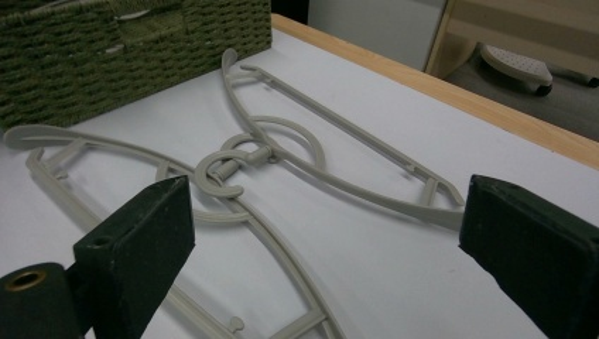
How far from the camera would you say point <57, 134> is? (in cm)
approx. 33.1 cm
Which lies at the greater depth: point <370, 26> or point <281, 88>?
point <370, 26>
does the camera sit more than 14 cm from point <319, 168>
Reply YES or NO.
YES
